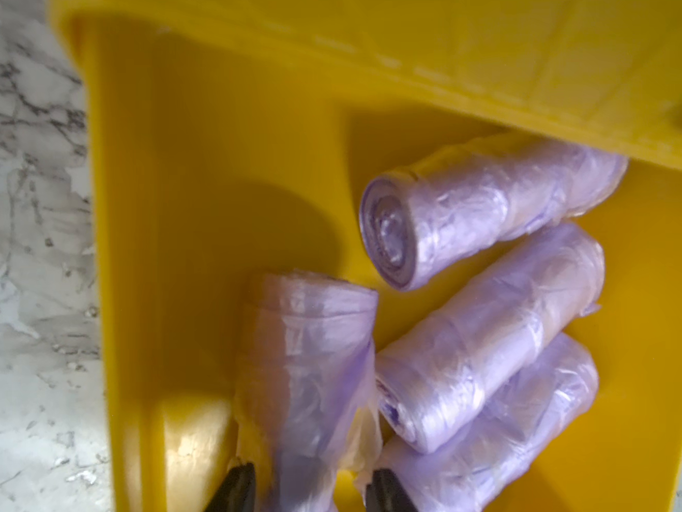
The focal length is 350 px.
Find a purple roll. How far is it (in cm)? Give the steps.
Position in the image: (499, 186)
Edge pixels: (468, 142), (512, 238)
Apparent size = √((512 − 468)² + (238 − 142)²) = 106 px
Physical size ≈ 3.4 cm
Distance from the camera = focal length × physical size ÷ apparent size = 350 × 3.4 ÷ 106 = 11.2 cm
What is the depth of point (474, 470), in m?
0.12
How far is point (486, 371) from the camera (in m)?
0.12
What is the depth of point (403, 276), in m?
0.11
